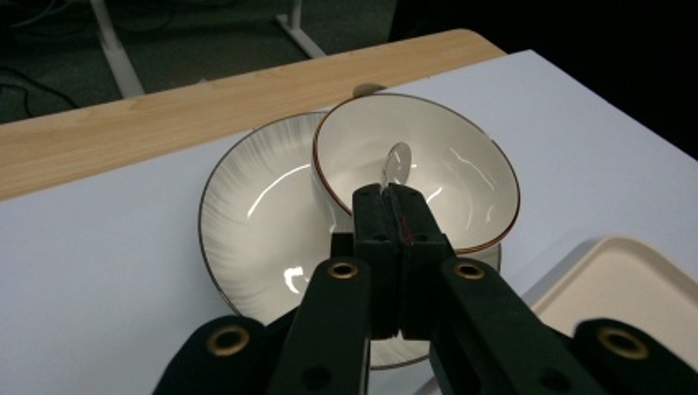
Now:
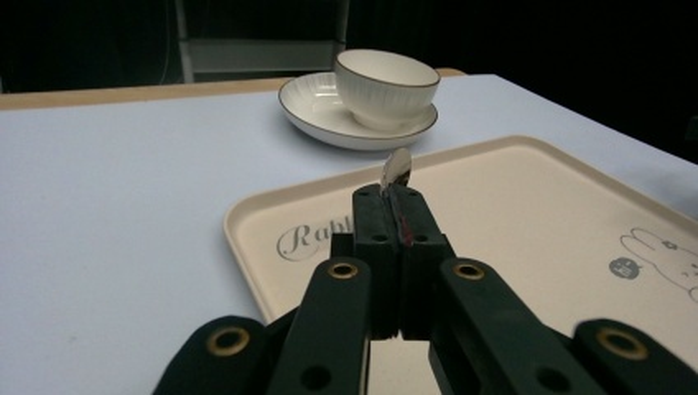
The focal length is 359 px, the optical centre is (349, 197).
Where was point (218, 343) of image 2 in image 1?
on the gripper
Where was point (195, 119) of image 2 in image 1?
[29, 277]
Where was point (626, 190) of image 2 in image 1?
out of view
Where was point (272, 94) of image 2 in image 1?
[194, 157]
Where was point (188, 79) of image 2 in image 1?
out of view
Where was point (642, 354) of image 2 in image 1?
on the gripper
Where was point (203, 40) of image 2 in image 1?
out of view
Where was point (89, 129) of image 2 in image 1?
out of view
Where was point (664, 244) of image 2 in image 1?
out of view
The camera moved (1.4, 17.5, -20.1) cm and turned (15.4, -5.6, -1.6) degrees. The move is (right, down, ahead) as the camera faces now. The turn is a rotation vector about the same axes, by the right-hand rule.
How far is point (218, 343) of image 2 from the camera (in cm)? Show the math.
Match in image 1: it moves with the camera, so can't triangulate
Depth ≈ 5.8 cm
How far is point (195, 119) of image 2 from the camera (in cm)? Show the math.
Match in image 1: (29, 277)
Lens distortion: small
Without the rotation = (29, 277) rotated by (-15.4, 5.6, 1.6) degrees = (58, 367)
Disparity in y = 367 - 119 = 248 px
Pixels from centre = 367 - 197 = 170 px
Depth = (focal length * move down - pixels from centre * move ahead) / disparity = (359 * 17.5 - 170 * (-20.1)) / 248 = (6282.5 - (-3417)) / 248 = 9699.5 / 248 = 39.1 cm
